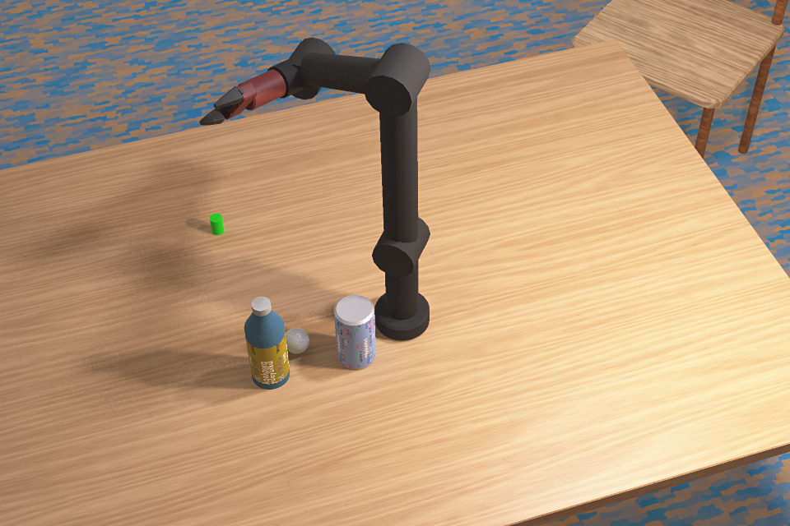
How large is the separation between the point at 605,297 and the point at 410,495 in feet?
1.740

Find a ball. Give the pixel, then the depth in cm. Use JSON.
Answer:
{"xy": [296, 340], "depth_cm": 206.1}

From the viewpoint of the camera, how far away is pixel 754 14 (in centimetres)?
330.3

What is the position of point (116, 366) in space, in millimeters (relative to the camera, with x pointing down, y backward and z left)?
(176, -2077, 470)

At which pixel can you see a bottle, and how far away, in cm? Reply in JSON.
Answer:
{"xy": [267, 345], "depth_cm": 195.7}

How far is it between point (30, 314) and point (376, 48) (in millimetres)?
2052

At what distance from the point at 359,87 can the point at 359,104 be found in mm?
716

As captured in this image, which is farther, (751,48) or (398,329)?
(751,48)

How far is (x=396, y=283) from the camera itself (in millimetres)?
2029

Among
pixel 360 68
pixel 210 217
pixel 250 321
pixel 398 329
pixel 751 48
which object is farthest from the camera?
pixel 751 48

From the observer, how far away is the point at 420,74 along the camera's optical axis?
173.3 centimetres

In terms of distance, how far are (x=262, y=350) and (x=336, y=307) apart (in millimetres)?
140

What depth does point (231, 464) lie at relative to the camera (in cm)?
194.2

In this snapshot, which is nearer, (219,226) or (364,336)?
(364,336)

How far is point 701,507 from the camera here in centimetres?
280.2

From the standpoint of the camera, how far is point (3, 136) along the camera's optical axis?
3.697 m

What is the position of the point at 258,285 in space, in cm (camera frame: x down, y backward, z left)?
(4.0, -219.9, 24.3)

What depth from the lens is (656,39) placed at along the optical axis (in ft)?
10.612

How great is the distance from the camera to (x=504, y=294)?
217.7 centimetres
